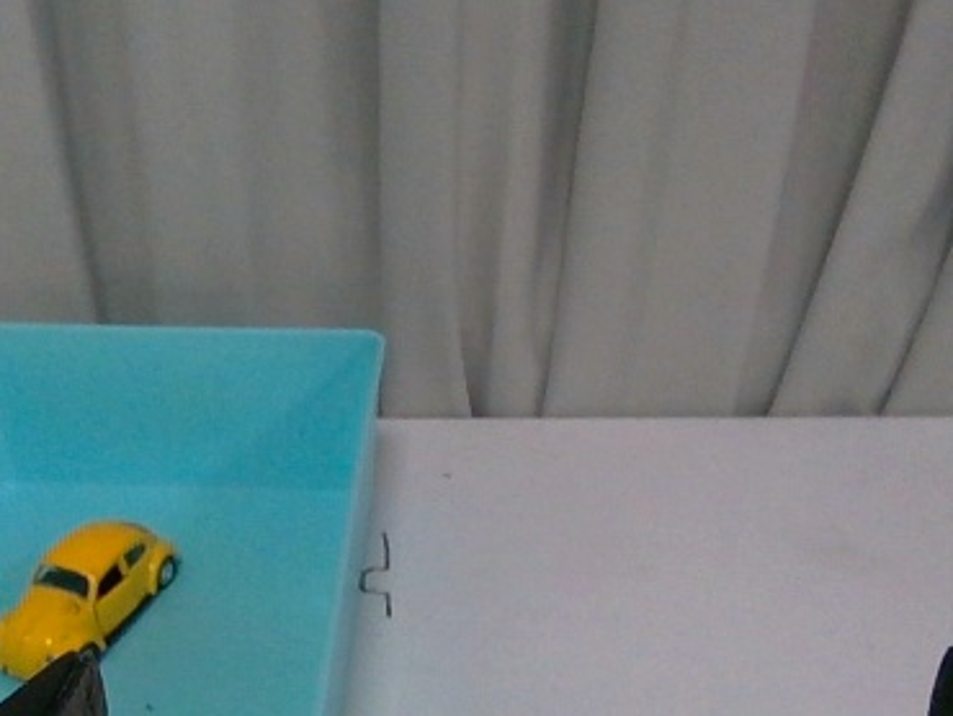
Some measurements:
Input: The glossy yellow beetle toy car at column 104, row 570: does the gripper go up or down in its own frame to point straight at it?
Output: down
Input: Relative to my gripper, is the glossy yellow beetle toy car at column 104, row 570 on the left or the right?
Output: left
